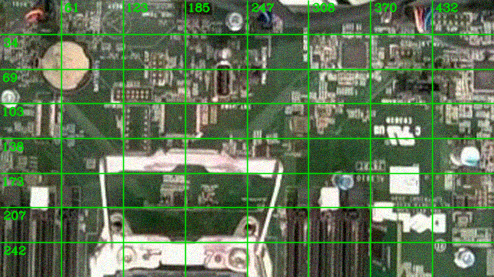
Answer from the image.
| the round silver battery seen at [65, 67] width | 1.9 cm. |
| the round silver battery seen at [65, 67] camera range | 23.7 cm. |
